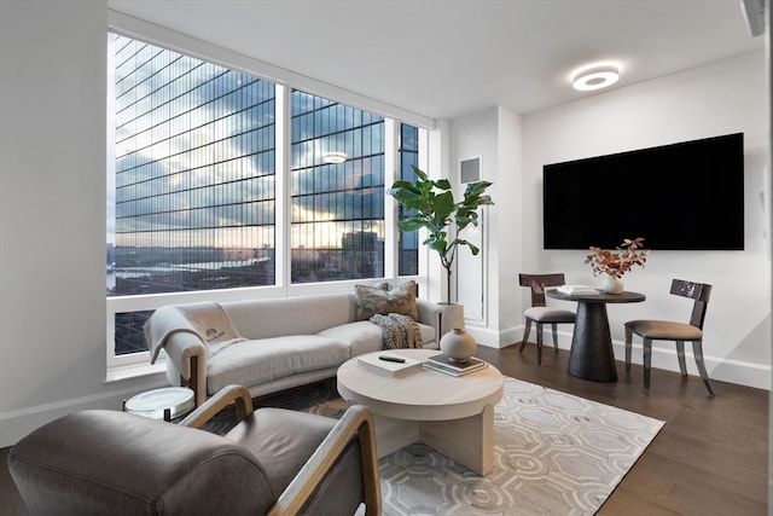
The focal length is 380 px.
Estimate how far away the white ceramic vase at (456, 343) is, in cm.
222.0
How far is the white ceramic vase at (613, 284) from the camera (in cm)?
337.3
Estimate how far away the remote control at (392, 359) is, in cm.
233.8
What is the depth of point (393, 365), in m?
2.256
